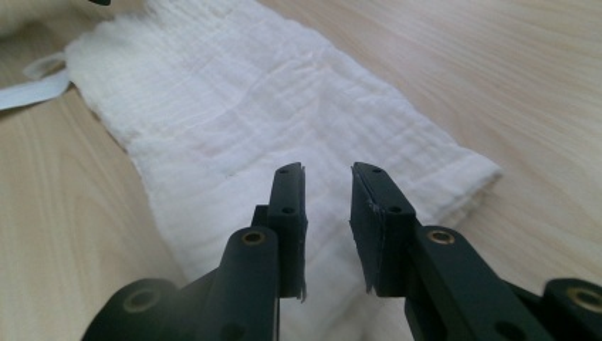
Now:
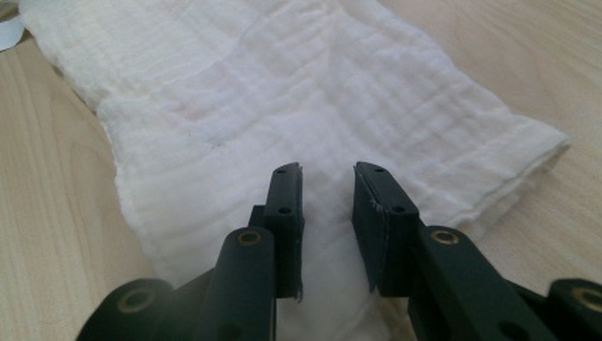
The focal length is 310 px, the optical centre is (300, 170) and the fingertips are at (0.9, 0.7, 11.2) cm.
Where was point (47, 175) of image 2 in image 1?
[54, 224]
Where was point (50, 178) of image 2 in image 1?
[57, 227]
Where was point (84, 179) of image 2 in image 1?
[87, 228]
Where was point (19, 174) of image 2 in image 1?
[29, 224]
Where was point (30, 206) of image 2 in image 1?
[38, 252]
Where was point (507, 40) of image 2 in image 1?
[437, 102]
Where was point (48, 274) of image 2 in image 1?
[52, 312]
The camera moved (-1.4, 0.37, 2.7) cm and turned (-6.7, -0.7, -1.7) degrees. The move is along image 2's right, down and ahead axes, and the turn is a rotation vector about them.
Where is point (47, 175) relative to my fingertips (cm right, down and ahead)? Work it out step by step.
Match in image 1: (54, 224)
Lens distortion: small
Without the rotation = (54, 224) rotated by (6.7, 0.7, 1.7) degrees = (62, 180)
Shift in x = 62 - 47 = 15 px
Pixels from centre = 62 - 300 = -238 px
Depth = (focal length · move right - pixels from centre · move ahead) / shift = (310 · (-1.4) - (-238) · 2.7) / 15 = (-434 - (-642.6)) / 15 = 208.6 / 15 = 13.9 cm
Right of the camera ≈ -11.5 cm
Down from the camera ≈ 0.2 cm
From the fingertips = (right, down, depth) - fingertips = (-11.5, 0.2, 13.9) - (0.9, 0.7, 11.2) = (-12.4, -0.5, 2.7) cm
If I closed now, would that point be between the fingertips? no
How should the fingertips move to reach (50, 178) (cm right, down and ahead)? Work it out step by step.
Match in image 1: (57, 227)
Lens distortion: small
Without the rotation = (57, 227) rotated by (6.7, 0.7, 1.7) degrees = (65, 183)
Shift in x = 65 - 50 = 15 px
Pixels from centre = 65 - 300 = -235 px
Depth = (focal length · move right - pixels from centre · move ahead) / shift = (310 · (-1.4) - (-235) · 2.7) / 15 = (-434 - (-634.5)) / 15 = 200.5 / 15 = 13.4 cm
Right of the camera ≈ -11.0 cm
Down from the camera ≈ 0.4 cm
From the fingertips = (right, down, depth) - fingertips = (-11.0, 0.4, 13.4) - (0.9, 0.7, 11.2) = (-11.9, -0.3, 2.2) cm
If I closed now, would that point be between the fingertips? no
